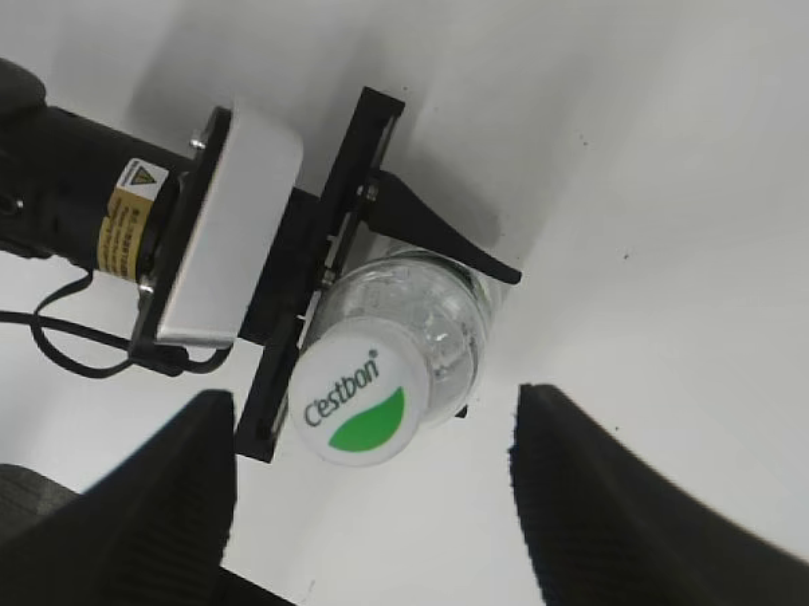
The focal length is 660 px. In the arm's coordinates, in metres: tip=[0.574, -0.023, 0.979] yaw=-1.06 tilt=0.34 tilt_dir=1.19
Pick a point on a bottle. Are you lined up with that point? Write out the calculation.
Bottle: at (396, 341)
Where the gripper would land: (397, 397)
Gap right in the picture ≈ -0.002 m
Gap up in the picture ≈ 0.011 m
Picture right, in the arm's axes = (cos(yaw), sin(yaw)) = (cos(-1.06), sin(-1.06)) = (0.489, -0.872)
Picture up, in the arm's axes = (-sin(yaw), cos(yaw)) = (0.872, 0.489)
Move = gap right · picture right + gap up · picture up = -0.002 · (0.489, -0.872) + 0.011 · (0.872, 0.489) = (0.009, 0.007) m
Goal = tip + move = (0.574, -0.023) + (0.009, 0.007) = (0.583, -0.016) m
Distance to move = √(0.009² + 0.007²) = 0.011 m
Lined up (within 0.02 m)? 0.011 < 0.02, so yes
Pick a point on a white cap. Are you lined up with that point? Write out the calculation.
White cap: at (360, 385)
Where the gripper would land: (397, 397)
Gap right in the picture ≈ -0.008 m
Gap up in the picture ≈ 0.002 m
Picture right, in the arm's axes = (cos(yaw), sin(yaw)) = (cos(-1.06), sin(-1.06)) = (0.489, -0.872)
Picture up, in the arm's axes = (-sin(yaw), cos(yaw)) = (0.872, 0.489)
Move = gap right · picture right + gap up · picture up = -0.008 · (0.489, -0.872) + 0.002 · (0.872, 0.489) = (-0.002, 0.008) m
Goal = tip + move = (0.574, -0.023) + (-0.002, 0.008) = (0.572, -0.015) m
Distance to move = √((-0.002)² + 0.008²) = 0.008 m
Lined up (within 0.02 m)? 0.008 < 0.02, so yes
